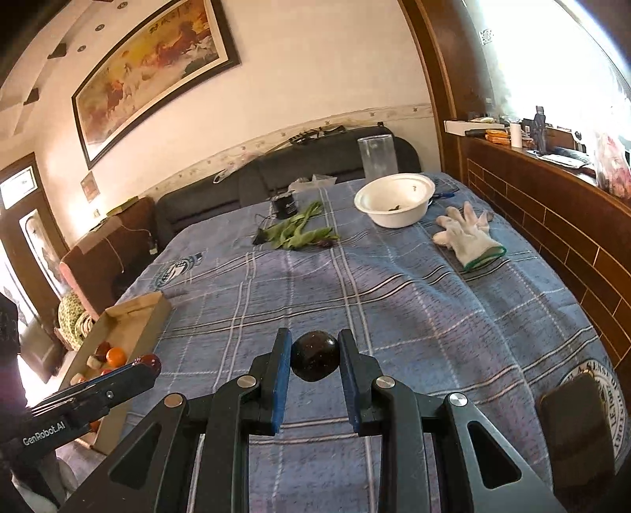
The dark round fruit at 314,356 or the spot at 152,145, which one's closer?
the dark round fruit at 314,356
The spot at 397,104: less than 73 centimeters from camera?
no
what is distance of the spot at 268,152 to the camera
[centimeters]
140.7 centimeters
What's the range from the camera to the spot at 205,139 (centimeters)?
145.3 centimeters
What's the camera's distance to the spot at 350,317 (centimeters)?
27.0 centimeters
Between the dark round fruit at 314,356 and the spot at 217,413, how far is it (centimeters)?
5.8 centimeters
